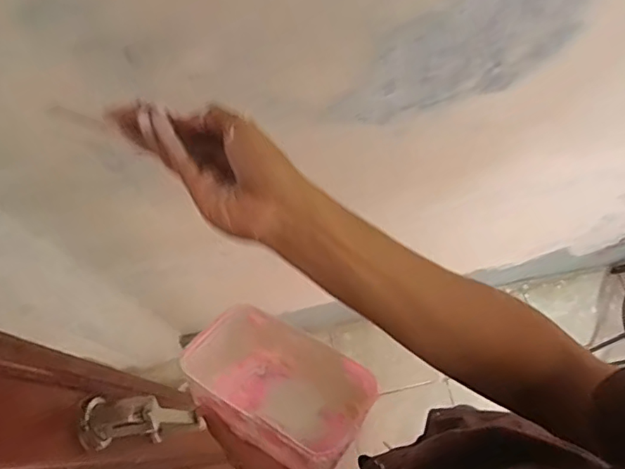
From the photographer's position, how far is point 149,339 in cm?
111.8

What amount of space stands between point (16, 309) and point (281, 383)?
34.0 centimetres

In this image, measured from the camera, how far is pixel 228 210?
1.314ft

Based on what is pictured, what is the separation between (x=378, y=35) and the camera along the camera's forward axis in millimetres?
539

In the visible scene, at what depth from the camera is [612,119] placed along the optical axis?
106.6 cm

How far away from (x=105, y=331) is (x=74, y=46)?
607mm

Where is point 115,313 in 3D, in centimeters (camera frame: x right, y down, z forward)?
(-35.1, 14.2, 96.7)

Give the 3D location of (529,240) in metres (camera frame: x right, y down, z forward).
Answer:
(0.570, 0.018, 1.453)

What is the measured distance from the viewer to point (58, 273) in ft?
2.529

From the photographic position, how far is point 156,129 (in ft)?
1.325

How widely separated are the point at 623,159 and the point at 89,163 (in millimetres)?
1038

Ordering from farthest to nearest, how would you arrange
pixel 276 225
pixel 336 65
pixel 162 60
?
1. pixel 336 65
2. pixel 162 60
3. pixel 276 225

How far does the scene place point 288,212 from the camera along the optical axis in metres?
0.389

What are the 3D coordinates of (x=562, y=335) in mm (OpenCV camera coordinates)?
(195, 79, 426)

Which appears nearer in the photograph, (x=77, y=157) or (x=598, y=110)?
(x=77, y=157)

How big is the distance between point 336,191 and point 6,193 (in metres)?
0.388

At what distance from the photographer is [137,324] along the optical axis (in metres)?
1.066

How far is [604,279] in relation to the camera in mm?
1647

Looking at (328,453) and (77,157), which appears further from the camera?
(77,157)

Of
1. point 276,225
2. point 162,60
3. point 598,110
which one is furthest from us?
point 598,110

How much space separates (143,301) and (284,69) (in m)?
0.684

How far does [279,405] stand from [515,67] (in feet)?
1.510

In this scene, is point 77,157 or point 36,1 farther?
point 77,157
